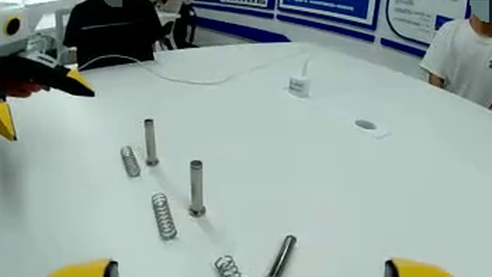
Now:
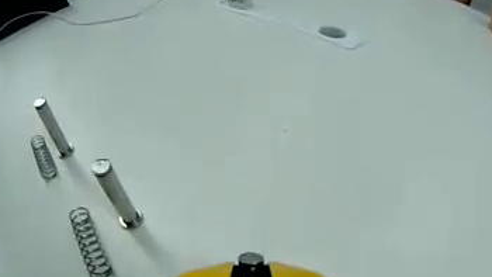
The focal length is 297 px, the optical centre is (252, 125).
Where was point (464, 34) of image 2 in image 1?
[483, 135]
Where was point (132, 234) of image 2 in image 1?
[196, 219]
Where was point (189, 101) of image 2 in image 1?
[249, 152]
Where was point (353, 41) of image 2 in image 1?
[381, 132]
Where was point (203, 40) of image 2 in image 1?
[265, 113]
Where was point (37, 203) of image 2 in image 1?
[123, 187]
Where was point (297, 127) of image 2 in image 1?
[324, 181]
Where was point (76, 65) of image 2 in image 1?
[162, 108]
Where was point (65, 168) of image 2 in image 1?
[148, 172]
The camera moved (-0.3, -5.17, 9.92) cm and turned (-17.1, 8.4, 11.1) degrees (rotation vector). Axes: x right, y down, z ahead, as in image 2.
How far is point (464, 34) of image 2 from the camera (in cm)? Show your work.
Match in image 1: (483, 135)
Lens distortion: too large to triangulate
Estimated depth ~ 46.5 cm
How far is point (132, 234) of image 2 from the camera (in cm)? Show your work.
Match in image 1: (196, 219)
Lens distortion: too large to triangulate
Estimated depth ~ 17.7 cm
